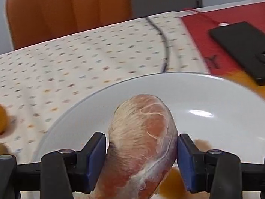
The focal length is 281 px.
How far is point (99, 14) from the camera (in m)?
1.007
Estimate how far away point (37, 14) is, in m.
0.997
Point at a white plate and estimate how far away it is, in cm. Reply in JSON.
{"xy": [218, 102], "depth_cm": 26.1}
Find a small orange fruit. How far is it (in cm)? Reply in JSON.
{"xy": [172, 185], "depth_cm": 19.8}
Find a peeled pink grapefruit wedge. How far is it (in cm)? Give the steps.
Position in the image: (140, 154)
Edges: (107, 151), (168, 171)
Size in pixels = sqrt((168 - 107)^2 + (171 - 151)^2) = 64 px
Real size: about 3.0 cm
Depth = focal length * real size / size in pixels = 281 * 3.0 / 64 = 13.2 cm
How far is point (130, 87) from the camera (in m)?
0.295
